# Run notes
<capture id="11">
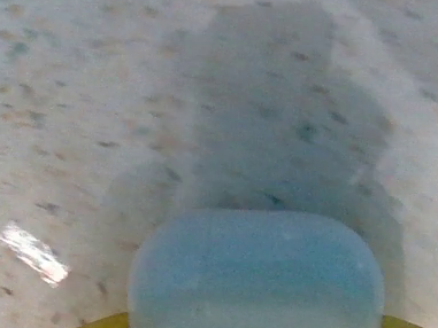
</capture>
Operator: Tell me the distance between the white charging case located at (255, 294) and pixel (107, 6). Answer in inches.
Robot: 2.3 in
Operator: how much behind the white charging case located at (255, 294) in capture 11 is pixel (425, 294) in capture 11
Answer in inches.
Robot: 1.0 in
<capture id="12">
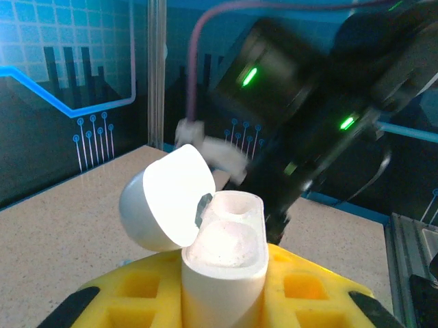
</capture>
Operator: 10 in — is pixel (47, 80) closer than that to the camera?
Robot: no
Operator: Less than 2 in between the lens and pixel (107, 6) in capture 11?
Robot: no
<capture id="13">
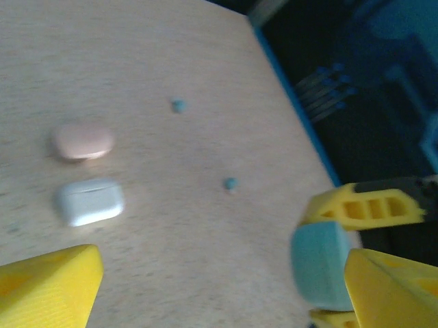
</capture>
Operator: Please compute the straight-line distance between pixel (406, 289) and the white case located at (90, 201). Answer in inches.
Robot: 10.5 in
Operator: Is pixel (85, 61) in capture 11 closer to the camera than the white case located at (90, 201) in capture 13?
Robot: yes
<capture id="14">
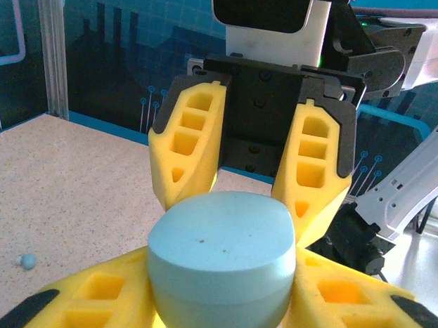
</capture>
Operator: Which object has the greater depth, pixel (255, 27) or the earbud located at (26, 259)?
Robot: the earbud located at (26, 259)
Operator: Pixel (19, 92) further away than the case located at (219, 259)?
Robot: yes
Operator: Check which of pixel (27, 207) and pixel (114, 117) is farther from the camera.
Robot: pixel (114, 117)
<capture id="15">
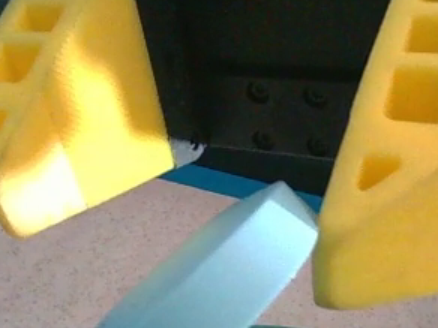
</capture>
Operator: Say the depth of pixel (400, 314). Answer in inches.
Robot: 21.6 in
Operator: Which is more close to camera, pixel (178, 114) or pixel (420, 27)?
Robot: pixel (420, 27)
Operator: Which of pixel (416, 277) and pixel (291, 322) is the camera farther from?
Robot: pixel (291, 322)
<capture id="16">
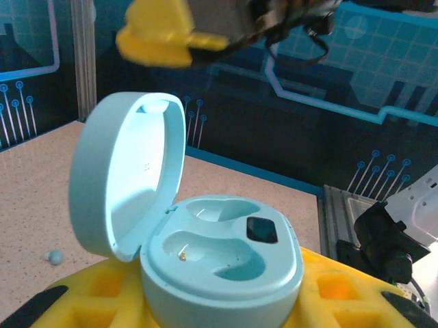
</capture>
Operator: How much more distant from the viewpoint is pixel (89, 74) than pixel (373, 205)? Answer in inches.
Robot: 13.8 in
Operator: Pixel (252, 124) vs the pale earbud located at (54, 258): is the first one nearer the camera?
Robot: no
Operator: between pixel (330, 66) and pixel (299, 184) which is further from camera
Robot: pixel (299, 184)
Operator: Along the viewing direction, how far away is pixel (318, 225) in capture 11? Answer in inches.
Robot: 2.9 in
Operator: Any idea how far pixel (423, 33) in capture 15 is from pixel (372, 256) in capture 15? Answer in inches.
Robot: 1.4 in
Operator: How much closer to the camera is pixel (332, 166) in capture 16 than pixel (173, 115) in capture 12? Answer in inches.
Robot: 6.8 in
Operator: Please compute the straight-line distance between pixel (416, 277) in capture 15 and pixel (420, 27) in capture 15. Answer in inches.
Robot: 1.5 in
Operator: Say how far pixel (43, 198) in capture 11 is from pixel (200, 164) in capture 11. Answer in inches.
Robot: 1.3 in
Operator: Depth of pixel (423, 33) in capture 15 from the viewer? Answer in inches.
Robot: 3.5 in
